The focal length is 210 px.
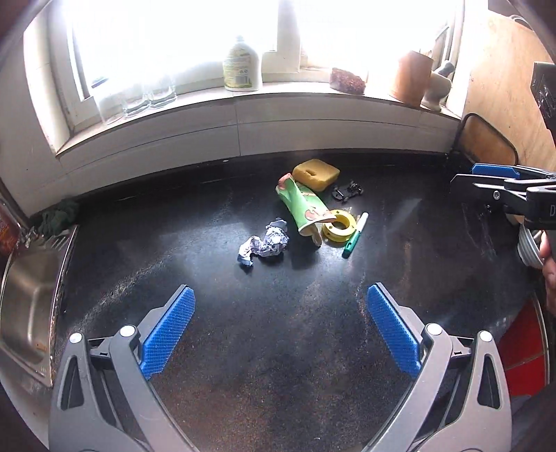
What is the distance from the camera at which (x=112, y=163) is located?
1.147 ft

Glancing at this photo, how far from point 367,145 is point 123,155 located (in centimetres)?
56.3

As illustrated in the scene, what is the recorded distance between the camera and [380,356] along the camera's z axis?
0.23 meters

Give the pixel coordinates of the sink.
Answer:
(24, 306)

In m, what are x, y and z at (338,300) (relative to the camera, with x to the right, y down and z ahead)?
(0.085, 0.108, 0.284)

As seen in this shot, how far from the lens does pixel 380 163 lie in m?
0.50

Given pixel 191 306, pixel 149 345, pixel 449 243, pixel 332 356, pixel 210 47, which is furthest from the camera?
pixel 449 243

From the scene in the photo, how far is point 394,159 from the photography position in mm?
494

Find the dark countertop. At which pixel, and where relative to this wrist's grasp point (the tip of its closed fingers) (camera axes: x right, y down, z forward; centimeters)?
(264,348), offset (-1.8, 12.4, 11.1)

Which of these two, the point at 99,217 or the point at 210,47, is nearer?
the point at 210,47

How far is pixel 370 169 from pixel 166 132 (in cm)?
46.8

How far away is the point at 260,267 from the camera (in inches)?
12.50

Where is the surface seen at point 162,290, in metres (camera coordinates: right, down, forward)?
(-0.182, 0.101, 0.284)

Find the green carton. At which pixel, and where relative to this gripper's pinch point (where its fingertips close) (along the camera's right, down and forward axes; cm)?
[306,209], offset (3.9, -5.8, 17.2)

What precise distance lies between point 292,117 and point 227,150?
14.9 cm

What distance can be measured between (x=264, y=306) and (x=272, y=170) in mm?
294

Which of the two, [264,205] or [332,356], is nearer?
[332,356]

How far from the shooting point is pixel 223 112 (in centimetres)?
34.8

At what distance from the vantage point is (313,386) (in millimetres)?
209

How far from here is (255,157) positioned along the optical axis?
1.420 feet
